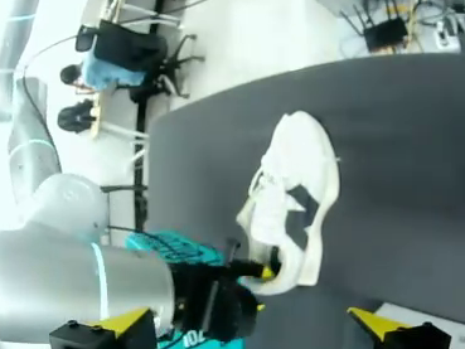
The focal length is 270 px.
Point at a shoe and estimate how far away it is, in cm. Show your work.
Location: (294, 189)
Endpoints: (266, 294), (309, 115)
Apparent size = sqrt((309 - 266)^2 + (294 - 115)^2) = 184 px
Physical size ≈ 28.4 cm
Distance from the camera = focal length * physical size / apparent size = 270 * 28.4 / 184 = 41.7 cm
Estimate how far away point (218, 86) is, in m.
1.850
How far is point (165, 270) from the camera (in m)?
0.244
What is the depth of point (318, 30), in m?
1.158
